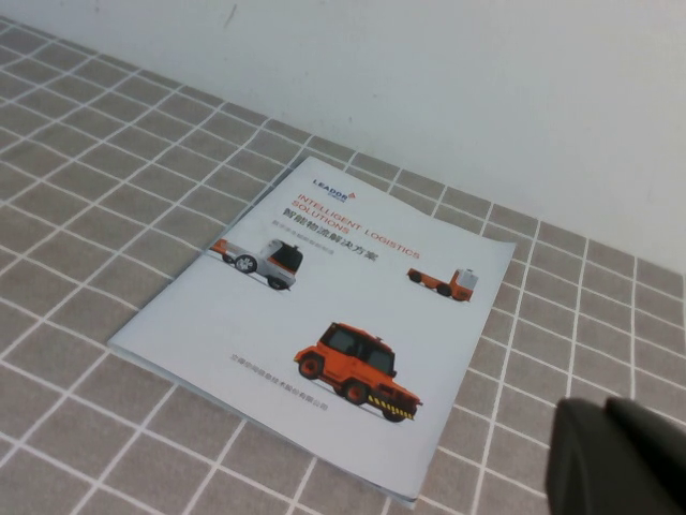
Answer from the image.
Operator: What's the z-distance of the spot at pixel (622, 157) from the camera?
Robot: 23.5 inches.
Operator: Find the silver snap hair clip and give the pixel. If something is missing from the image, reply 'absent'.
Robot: absent
